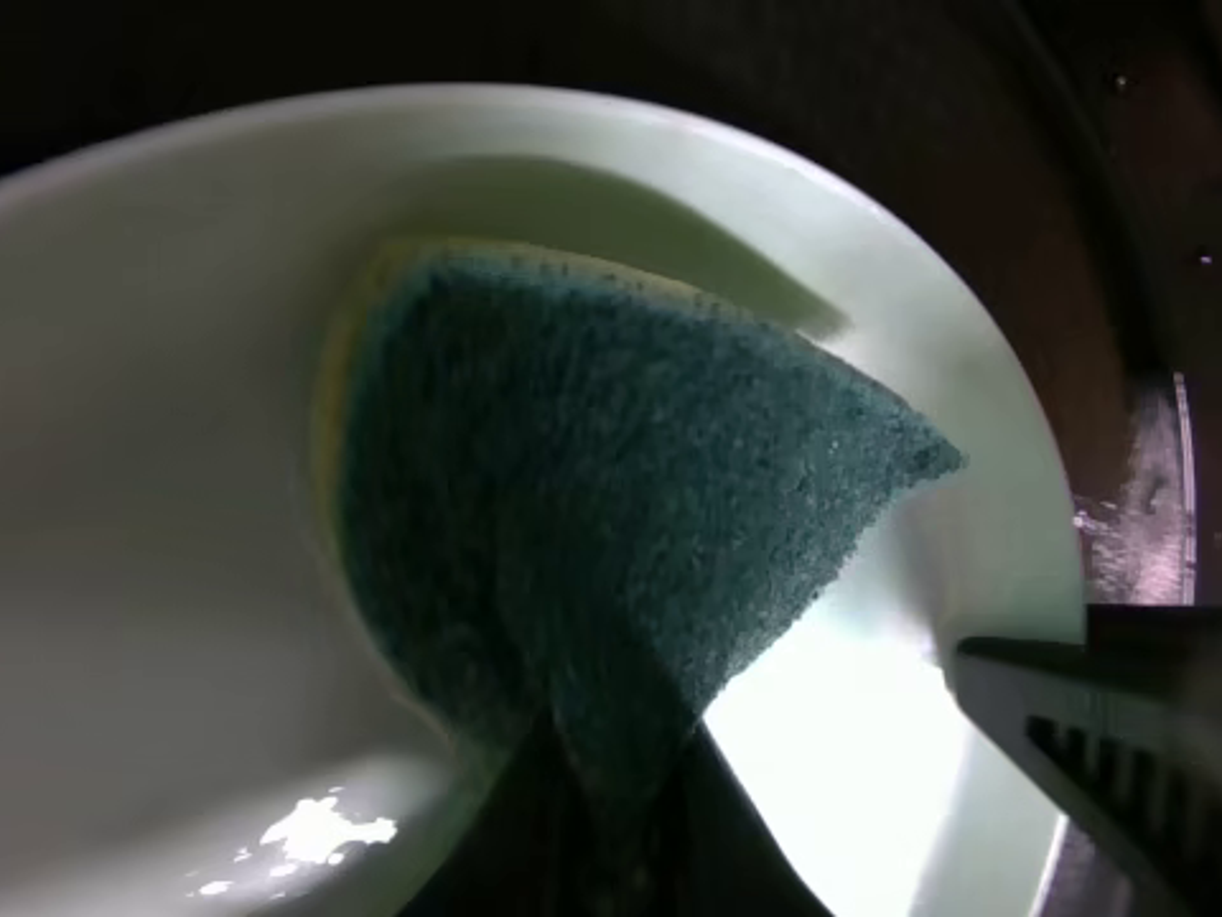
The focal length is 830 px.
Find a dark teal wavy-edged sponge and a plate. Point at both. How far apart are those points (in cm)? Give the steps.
Dark teal wavy-edged sponge: pixel (614, 467), depth ~ 10.1 cm
Plate: pixel (115, 737), depth ~ 9.3 cm
Difference across the image ~ 6.4 cm
Depth difference = 10.1 - 9.3 = 0.8 cm
Total distance = sqrt(difference across the image**2 + depth difference**2) = sqrt(6.4**2 + 0.8**2) = 6.4 cm
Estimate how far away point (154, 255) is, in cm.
8.0
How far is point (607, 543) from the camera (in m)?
0.10
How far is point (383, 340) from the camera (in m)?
0.09
